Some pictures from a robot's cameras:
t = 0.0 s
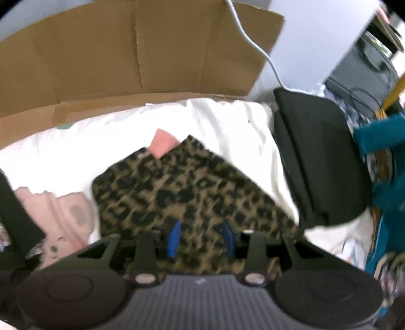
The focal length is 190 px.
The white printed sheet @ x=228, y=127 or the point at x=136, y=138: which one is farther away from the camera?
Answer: the white printed sheet @ x=228, y=127
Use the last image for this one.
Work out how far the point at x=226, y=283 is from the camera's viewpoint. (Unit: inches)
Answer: 2.3 in
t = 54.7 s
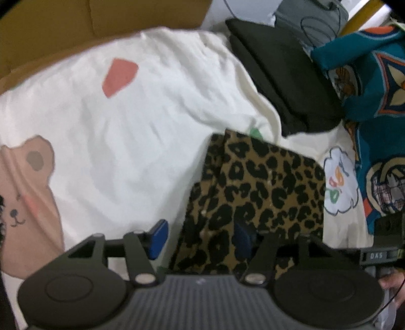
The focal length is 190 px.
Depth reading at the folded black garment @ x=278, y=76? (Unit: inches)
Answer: 12.2 in
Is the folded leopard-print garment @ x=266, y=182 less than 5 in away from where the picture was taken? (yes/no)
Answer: no
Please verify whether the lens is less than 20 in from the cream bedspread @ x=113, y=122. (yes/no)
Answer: yes
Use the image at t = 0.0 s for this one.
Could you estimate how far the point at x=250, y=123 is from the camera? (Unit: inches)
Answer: 13.8 in
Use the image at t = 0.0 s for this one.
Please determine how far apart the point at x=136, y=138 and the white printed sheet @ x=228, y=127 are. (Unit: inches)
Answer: 6.4 in
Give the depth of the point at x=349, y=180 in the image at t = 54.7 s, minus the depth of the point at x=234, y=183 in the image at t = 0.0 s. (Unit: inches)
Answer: 1.9 in
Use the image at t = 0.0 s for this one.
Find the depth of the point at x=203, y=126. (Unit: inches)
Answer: 12.7 in
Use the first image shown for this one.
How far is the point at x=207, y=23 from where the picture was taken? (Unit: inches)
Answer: 9.5 in
